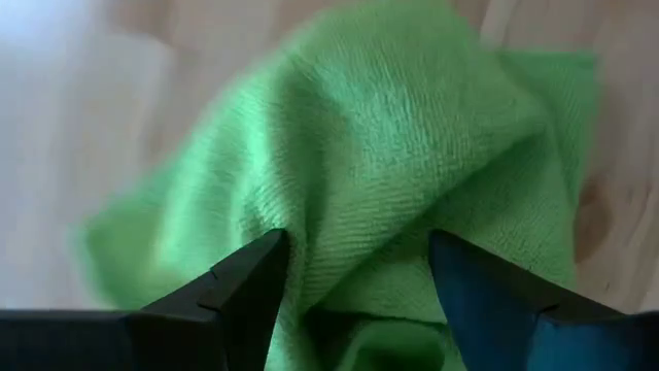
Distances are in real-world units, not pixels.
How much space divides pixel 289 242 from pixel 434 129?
0.057 metres

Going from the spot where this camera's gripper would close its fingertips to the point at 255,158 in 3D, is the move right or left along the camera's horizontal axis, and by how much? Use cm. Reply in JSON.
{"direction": "left", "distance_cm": 3.6}

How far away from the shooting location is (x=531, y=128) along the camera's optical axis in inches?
4.30

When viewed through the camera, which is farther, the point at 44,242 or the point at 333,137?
the point at 44,242

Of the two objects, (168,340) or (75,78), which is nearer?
(168,340)

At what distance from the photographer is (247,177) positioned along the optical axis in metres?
0.119

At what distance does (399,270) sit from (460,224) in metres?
0.026

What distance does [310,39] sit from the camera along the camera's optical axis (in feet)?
0.373

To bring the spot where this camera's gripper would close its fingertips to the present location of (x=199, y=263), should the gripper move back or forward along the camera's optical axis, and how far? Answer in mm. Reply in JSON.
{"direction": "forward", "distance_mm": 27}

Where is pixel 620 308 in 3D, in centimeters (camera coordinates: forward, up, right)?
(14.1, -5.1, 12.3)

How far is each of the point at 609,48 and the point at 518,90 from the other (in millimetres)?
62

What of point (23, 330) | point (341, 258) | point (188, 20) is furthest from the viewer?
point (188, 20)

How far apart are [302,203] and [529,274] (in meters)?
0.067

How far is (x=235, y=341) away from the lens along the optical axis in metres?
0.063

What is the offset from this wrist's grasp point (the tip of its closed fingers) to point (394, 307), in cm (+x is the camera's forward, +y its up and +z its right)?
(0.4, -2.2, 1.1)

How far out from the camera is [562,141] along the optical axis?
0.398 ft

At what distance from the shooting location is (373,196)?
10.5 cm

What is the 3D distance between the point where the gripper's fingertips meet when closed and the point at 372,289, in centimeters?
1.7

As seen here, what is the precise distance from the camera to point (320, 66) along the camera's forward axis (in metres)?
0.110

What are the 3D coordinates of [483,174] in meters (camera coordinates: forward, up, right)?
(0.112, 0.005, 0.051)

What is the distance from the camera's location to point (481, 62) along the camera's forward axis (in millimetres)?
111

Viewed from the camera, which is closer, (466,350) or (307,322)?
(466,350)

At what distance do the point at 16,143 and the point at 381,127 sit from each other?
187 mm

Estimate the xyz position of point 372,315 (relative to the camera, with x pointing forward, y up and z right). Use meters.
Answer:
(0.117, -0.045, 0.014)

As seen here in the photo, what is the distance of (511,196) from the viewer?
11.4 centimetres

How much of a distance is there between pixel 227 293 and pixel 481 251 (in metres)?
0.063

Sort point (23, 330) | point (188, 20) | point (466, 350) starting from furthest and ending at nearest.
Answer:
point (188, 20) > point (466, 350) > point (23, 330)
